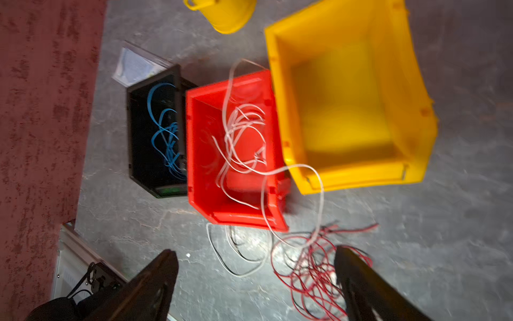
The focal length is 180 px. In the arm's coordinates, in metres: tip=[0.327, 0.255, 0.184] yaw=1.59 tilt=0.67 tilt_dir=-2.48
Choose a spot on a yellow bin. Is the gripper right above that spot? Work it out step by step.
Yellow bin: pixel (357, 117)
Spot straight below the gripper: (307, 203)
Gap right in the picture ~ 0.062 m
Gap up in the picture ~ 0.106 m
Picture right, in the arm's axes = (cos(yaw), sin(yaw)) = (cos(1.59), sin(1.59)) = (-0.019, 1.000)
Picture up, in the arm's axes = (-sin(yaw), cos(yaw)) = (-1.000, -0.019)
Move = gap right * picture right + gap up * picture up = 0.062 * (-0.019, 1.000) + 0.106 * (-1.000, -0.019) = (-0.107, 0.060) m
Goal = tip + move = (0.327, 0.255) + (-0.107, 0.060) = (0.220, 0.315) m
Distance to move = sqrt((-0.107)**2 + 0.060**2) = 0.123 m
Lined up (within 0.02 m)? 0.123 >= 0.02, so no
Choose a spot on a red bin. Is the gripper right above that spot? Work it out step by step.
Red bin: pixel (252, 89)
Spot straight below the gripper: (307, 203)
Gap right in the picture ~ -0.056 m
Gap up in the picture ~ 0.137 m
Picture right, in the arm's axes = (cos(yaw), sin(yaw)) = (cos(1.59), sin(1.59)) = (-0.019, 1.000)
Picture up, in the arm's axes = (-sin(yaw), cos(yaw)) = (-1.000, -0.019)
Move = gap right * picture right + gap up * picture up = -0.056 * (-0.019, 1.000) + 0.137 * (-1.000, -0.019) = (-0.136, -0.059) m
Goal = tip + move = (0.327, 0.255) + (-0.136, -0.059) = (0.191, 0.196) m
Distance to move = sqrt((-0.136)**2 + (-0.059)**2) = 0.148 m
Lined up (within 0.02 m)? 0.148 >= 0.02, so no
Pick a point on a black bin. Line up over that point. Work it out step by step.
Black bin: pixel (150, 174)
Spot straight below the gripper: (307, 203)
Gap right in the picture ~ -0.258 m
Gap up in the picture ~ 0.034 m
Picture right, in the arm's axes = (cos(yaw), sin(yaw)) = (cos(1.59), sin(1.59)) = (-0.019, 1.000)
Picture up, in the arm's axes = (-sin(yaw), cos(yaw)) = (-1.000, -0.019)
Move = gap right * picture right + gap up * picture up = -0.258 * (-0.019, 1.000) + 0.034 * (-1.000, -0.019) = (-0.029, -0.259) m
Goal = tip + move = (0.327, 0.255) + (-0.029, -0.259) = (0.298, -0.004) m
Distance to move = sqrt((-0.029)**2 + (-0.259)**2) = 0.261 m
Lined up before moving (within 0.02 m)? 0.261 >= 0.02, so no
